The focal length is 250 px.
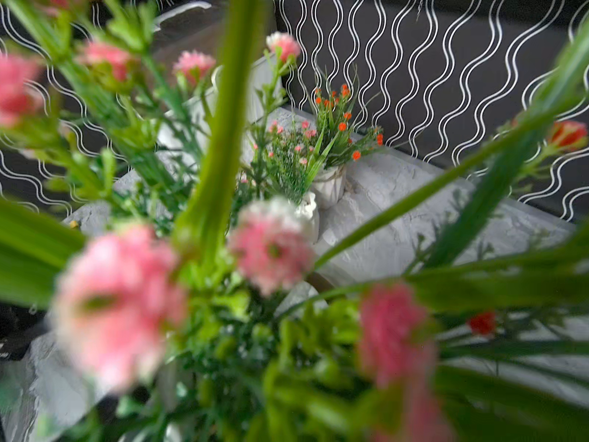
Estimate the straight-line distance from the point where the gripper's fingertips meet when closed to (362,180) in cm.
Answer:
42.9

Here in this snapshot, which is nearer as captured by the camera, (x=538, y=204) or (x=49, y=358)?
(x=49, y=358)

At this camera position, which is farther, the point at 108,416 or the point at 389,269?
the point at 389,269

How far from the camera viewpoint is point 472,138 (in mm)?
437

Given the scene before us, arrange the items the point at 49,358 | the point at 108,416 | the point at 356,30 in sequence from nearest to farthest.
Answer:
the point at 108,416
the point at 49,358
the point at 356,30

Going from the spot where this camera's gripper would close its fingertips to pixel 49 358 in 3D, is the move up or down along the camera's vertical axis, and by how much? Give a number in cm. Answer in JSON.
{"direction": "down", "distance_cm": 14.0}

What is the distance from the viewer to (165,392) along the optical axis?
0.230 ft

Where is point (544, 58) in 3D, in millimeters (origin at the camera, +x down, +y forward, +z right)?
(-195, 329, 322)

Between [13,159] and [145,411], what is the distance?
661 millimetres

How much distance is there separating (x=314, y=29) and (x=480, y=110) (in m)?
0.34

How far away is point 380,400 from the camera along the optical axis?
0.05m

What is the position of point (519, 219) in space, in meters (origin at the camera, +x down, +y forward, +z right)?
(-0.002, 0.410, 0.361)

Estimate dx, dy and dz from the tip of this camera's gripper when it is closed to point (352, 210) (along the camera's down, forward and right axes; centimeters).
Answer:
(-6.8, 35.4, 10.7)

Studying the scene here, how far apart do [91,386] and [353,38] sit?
2.202ft

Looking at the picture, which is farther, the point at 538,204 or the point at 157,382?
the point at 538,204

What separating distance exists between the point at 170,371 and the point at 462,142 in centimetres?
53.3

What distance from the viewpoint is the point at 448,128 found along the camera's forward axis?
450 millimetres

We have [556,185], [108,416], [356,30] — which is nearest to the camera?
[108,416]

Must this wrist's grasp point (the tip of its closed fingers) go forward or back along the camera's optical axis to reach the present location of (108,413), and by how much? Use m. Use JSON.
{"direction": "back", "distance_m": 0.028}

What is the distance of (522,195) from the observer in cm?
43.8

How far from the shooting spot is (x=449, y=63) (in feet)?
1.30

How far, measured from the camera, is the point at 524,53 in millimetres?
337

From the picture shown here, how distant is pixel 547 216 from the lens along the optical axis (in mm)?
410

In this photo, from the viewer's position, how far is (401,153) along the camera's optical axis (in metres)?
0.51

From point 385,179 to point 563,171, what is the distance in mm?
246

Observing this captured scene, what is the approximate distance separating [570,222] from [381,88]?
0.37 m

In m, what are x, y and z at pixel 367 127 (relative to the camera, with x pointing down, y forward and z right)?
(-0.194, 0.555, 0.162)
